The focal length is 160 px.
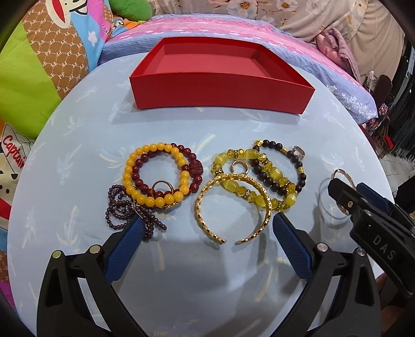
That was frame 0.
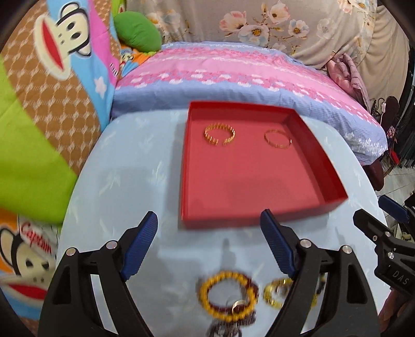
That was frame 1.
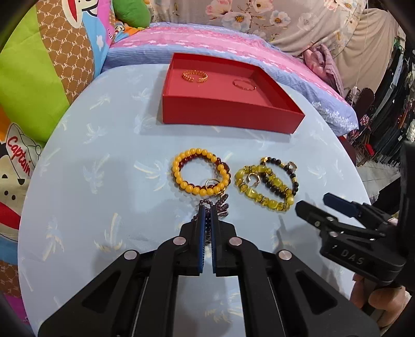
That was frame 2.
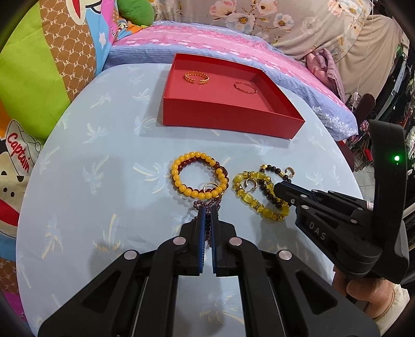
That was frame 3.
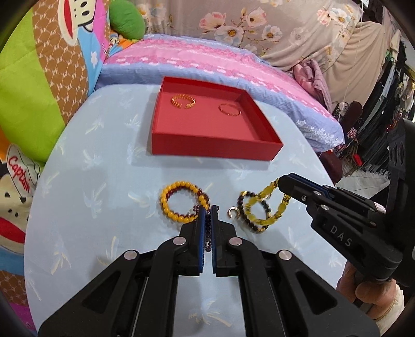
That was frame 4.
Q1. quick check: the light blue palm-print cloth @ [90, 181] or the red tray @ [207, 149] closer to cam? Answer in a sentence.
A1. Comparing the light blue palm-print cloth @ [90, 181] and the red tray @ [207, 149], the smaller distance from the camera belongs to the light blue palm-print cloth.

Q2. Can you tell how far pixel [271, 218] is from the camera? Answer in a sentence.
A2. From where the picture was taken, pixel [271, 218] is about 19.8cm away.

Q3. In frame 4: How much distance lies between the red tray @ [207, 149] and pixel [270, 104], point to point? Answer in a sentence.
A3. The Euclidean distance from the red tray @ [207, 149] to pixel [270, 104] measures 44.2cm.

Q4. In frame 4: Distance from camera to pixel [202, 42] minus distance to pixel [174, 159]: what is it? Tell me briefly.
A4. Depth-wise, pixel [202, 42] exceeds pixel [174, 159] by 60.9cm.

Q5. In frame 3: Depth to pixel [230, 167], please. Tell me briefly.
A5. The distance between the lens and pixel [230, 167] is 21.0cm.

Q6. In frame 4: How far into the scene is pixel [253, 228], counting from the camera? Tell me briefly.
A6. The depth of pixel [253, 228] is 21.8cm.

